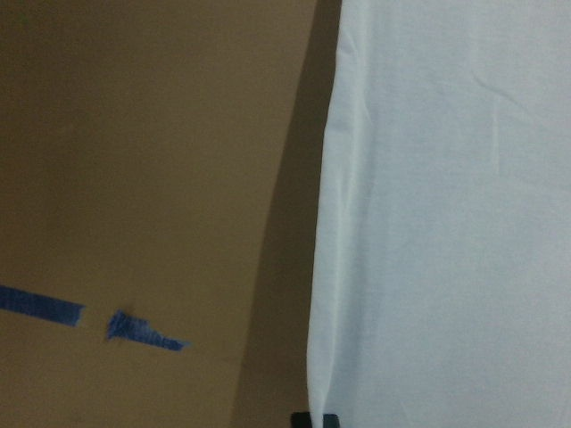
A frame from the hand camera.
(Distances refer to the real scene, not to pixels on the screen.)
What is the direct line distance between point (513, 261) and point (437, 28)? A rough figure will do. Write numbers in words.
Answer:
One hundred nine millimetres.
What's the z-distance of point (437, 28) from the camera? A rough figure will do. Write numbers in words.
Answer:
One hundred eighty-five millimetres.
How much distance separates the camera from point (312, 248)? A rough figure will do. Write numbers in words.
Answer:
One hundred eighty-two millimetres.
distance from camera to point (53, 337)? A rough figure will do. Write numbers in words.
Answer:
One hundred seventy-nine millimetres.
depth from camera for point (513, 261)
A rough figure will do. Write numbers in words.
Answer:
One hundred eighty-four millimetres.
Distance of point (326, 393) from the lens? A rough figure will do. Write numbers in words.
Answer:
One hundred eighty millimetres.
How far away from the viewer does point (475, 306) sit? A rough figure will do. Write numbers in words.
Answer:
One hundred eighty-four millimetres.
